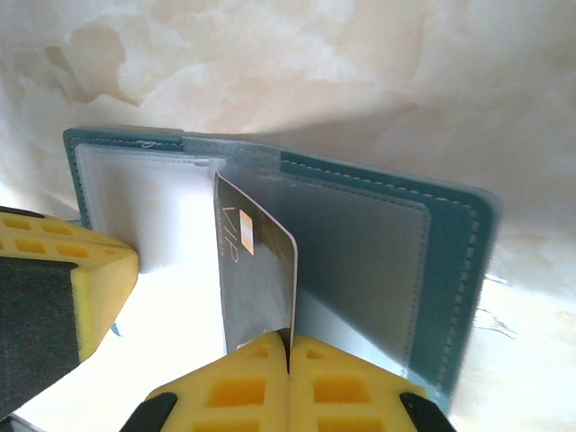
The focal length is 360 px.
**Tell me the distance between the spot at pixel 290,157 and the credit card near 256,271.**
Approx. 0.037 meters

**How far off is the spot at pixel 218,28 from whoever took this picture?**
Approx. 0.105 meters

**please estimate depth for the credit card near 256,271**
Approx. 0.109 meters

